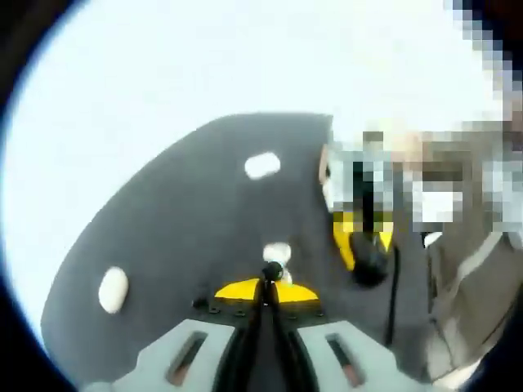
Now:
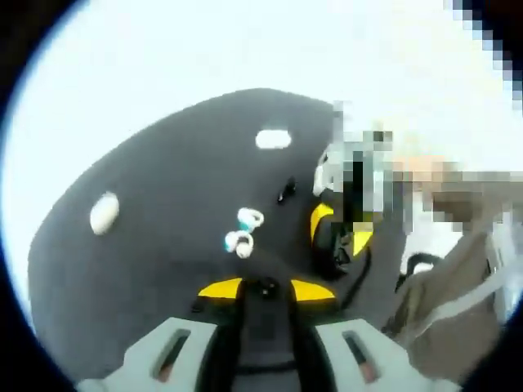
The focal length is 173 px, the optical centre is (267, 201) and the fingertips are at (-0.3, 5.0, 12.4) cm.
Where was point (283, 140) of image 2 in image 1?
[273, 165]
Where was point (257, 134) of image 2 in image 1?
[245, 163]
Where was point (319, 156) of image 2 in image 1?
[316, 172]
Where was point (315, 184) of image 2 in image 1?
[328, 202]
